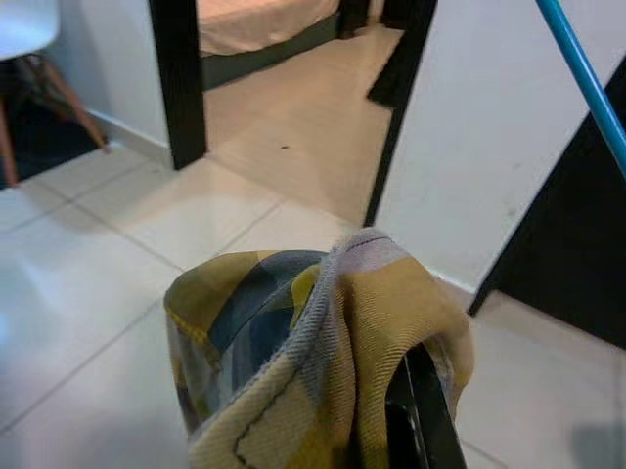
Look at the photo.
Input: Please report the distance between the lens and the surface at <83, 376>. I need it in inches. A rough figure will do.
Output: 34 in
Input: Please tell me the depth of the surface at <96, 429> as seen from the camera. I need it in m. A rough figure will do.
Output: 0.80 m
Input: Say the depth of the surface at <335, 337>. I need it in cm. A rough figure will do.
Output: 7 cm
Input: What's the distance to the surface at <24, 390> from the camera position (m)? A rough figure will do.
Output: 0.85 m
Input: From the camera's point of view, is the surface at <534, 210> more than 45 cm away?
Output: Yes
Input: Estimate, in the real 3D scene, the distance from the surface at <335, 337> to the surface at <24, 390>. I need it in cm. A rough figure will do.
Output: 105 cm
